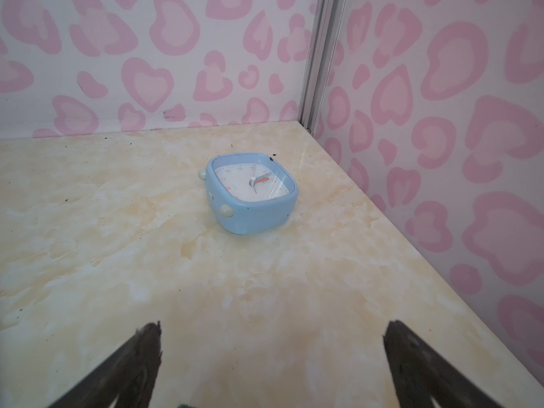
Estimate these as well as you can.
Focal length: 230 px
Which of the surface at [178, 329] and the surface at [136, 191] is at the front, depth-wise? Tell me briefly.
The surface at [178, 329] is nearer.
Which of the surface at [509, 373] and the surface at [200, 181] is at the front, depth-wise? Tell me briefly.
The surface at [509, 373] is nearer.
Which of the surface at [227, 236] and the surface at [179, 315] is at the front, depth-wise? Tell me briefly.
The surface at [179, 315] is nearer.
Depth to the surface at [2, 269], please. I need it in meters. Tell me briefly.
Looks like 0.192 meters.
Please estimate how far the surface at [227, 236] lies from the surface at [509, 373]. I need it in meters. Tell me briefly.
Straight line: 0.261 meters.
